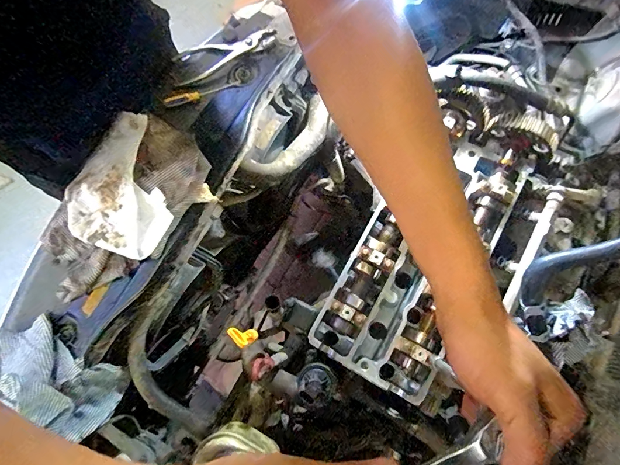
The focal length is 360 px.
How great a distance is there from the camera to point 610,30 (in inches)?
23.87

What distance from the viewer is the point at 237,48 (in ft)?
2.080

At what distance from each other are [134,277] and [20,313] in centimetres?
18.4

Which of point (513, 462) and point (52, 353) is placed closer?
point (513, 462)

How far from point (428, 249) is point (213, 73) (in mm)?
543

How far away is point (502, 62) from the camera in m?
0.726

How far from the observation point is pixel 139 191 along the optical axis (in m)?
0.535

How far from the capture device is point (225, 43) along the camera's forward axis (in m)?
0.643

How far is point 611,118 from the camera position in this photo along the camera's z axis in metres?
0.585

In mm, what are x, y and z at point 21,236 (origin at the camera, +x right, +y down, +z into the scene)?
(-498, 7, 650)

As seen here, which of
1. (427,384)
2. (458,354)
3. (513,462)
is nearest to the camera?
(513,462)

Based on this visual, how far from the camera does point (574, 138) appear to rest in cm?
64.0

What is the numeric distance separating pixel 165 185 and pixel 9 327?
299 mm

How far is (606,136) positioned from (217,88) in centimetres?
69.5

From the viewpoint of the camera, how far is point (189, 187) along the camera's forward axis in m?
0.542

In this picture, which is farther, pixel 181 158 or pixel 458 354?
pixel 181 158

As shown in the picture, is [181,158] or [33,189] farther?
[33,189]

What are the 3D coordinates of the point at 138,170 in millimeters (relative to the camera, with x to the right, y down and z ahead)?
(-250, -91, 542)

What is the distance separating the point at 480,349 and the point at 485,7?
73.3cm

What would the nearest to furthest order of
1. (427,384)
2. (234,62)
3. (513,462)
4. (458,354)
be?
(513,462), (458,354), (427,384), (234,62)

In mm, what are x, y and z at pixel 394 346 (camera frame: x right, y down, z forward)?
(128, 170, 528)

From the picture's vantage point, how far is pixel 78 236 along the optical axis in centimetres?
54.0

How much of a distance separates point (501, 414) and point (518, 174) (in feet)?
1.555
